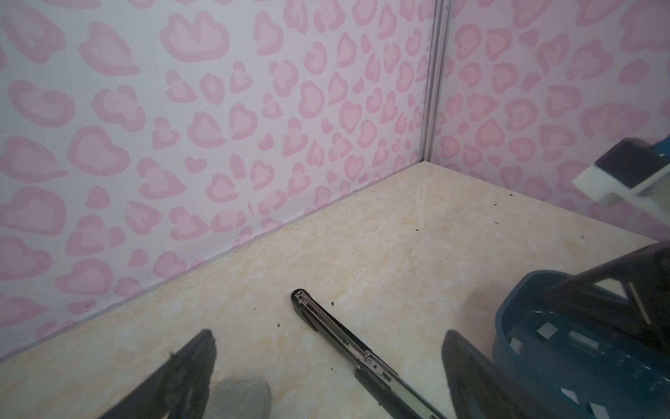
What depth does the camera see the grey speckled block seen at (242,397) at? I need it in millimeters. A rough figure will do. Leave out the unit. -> 265
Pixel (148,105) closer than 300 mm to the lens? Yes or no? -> no
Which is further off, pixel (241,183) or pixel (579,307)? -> pixel (241,183)
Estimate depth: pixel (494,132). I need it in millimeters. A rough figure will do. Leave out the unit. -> 628
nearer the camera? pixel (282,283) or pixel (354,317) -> pixel (354,317)
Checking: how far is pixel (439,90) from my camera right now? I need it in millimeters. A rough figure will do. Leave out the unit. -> 700
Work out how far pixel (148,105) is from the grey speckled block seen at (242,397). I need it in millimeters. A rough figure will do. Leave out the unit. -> 424
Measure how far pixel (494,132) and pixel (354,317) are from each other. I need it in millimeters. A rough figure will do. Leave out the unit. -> 599
